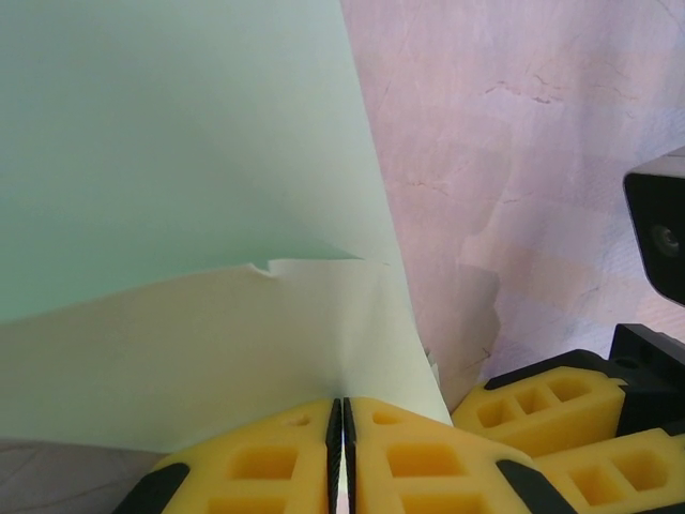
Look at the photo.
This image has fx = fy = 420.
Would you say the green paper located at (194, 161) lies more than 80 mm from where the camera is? no
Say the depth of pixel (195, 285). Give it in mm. 62 mm
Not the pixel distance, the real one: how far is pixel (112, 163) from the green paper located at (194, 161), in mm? 10 mm
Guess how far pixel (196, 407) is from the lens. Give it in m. 0.069 m
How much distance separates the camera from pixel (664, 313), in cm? 35.6 cm
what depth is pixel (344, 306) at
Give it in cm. 8.4 cm
